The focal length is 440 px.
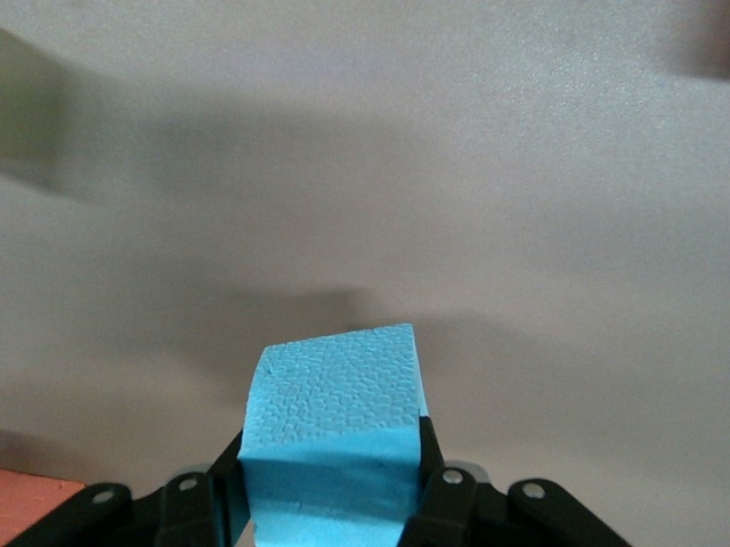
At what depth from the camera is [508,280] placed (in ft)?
0.686

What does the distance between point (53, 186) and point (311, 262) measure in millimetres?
129

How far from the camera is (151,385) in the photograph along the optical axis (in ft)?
0.813

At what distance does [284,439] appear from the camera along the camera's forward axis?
4.80 inches

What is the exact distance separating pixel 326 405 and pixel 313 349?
0.111 feet

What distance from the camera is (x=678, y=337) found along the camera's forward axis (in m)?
0.213

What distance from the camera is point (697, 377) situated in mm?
220

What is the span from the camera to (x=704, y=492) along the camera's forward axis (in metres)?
0.244

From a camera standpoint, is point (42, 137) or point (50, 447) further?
point (50, 447)

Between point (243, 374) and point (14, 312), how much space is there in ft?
0.422

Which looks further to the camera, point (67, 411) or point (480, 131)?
point (67, 411)

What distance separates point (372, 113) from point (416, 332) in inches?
4.18

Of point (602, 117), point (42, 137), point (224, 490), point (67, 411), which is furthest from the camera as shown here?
point (67, 411)

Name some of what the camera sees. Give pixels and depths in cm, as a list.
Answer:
- blue block (334, 440): 12.1 cm

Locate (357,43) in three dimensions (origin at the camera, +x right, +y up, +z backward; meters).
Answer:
(-0.004, 0.094, -0.178)

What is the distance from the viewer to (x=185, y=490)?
10.9cm

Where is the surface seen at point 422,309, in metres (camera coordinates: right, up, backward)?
(0.027, -0.017, -0.218)

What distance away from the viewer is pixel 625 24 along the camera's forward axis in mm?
168
